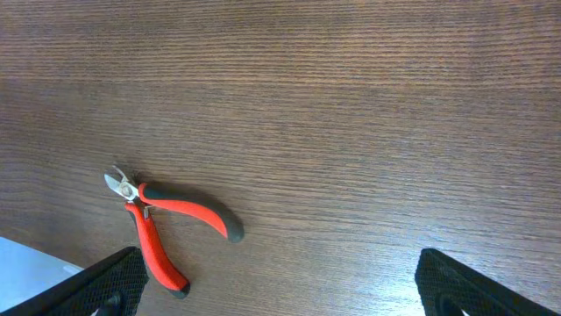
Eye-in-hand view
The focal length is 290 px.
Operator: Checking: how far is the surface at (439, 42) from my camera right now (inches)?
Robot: That's 6.6 inches.
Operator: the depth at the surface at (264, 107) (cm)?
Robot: 19.0 centimeters, roughly.
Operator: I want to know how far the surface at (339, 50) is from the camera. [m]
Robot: The depth is 0.177 meters.
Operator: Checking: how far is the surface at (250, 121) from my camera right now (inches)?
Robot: About 7.6 inches.
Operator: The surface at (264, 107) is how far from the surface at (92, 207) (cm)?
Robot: Looks like 16.3 centimeters.
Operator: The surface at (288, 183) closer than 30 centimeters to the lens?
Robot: yes
